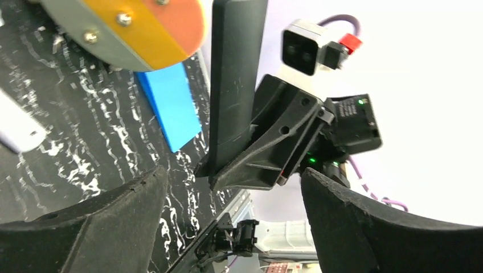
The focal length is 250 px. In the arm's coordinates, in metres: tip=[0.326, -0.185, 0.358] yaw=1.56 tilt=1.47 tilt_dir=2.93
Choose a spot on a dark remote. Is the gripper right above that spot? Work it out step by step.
Dark remote: at (236, 73)
Going straight down, the gripper lands: left of the picture
Error right in the picture ≈ -0.019 m, after correcting for the viewing angle (in raw pixels, the point is right of the landing spot)
Error up in the picture ≈ 0.056 m
Picture right, in the arm's axes = (cos(yaw), sin(yaw)) = (cos(1.56), sin(1.56)) = (0.011, 1.000)
Picture up, in the arm's axes = (-sin(yaw), cos(yaw)) = (-1.000, 0.011)
Move = error right * picture right + error up * picture up = -0.019 * (0.011, 1.000) + 0.056 * (-1.000, 0.011) = (-0.056, -0.018) m
New position = tip + move = (0.326, -0.185) + (-0.056, -0.018) = (0.270, -0.203) m
Length of the move = sqrt((-0.056)^2 + (-0.018)^2) = 0.059 m
Lined up (within 0.02 m)? 0.059 >= 0.02, so no
